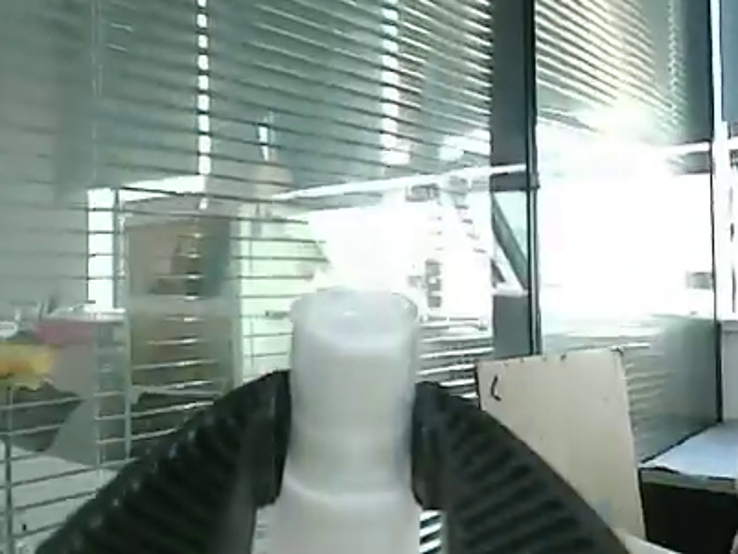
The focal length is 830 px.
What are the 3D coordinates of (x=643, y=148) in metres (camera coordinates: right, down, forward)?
(0.574, -0.270, 1.760)

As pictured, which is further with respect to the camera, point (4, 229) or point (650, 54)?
point (650, 54)

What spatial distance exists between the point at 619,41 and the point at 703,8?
0.549 m

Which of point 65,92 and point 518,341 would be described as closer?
point 65,92

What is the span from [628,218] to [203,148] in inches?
42.94

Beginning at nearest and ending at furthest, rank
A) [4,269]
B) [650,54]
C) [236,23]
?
[4,269] < [236,23] < [650,54]

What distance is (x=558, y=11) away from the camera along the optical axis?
148.8cm

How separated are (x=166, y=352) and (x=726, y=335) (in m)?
1.708

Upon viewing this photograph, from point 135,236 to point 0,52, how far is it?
0.197 m

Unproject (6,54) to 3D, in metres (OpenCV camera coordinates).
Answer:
(-0.302, -0.185, 0.686)

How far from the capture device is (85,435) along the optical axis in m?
0.730

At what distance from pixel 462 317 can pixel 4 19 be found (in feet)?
2.478

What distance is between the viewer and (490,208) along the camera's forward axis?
1.298 meters

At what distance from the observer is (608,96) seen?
163.4 centimetres

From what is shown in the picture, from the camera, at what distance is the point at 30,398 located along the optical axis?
0.693 metres

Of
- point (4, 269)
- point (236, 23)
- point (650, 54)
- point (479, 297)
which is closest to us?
point (4, 269)

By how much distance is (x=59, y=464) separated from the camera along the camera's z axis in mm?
711

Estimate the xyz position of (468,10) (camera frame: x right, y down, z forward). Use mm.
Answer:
(150, -403, 1255)

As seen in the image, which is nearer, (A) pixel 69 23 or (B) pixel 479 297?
(A) pixel 69 23

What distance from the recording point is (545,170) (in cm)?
143.7

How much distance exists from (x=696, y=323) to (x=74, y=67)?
1607 mm

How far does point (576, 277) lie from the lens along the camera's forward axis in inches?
59.68

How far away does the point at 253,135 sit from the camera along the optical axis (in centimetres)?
90.5
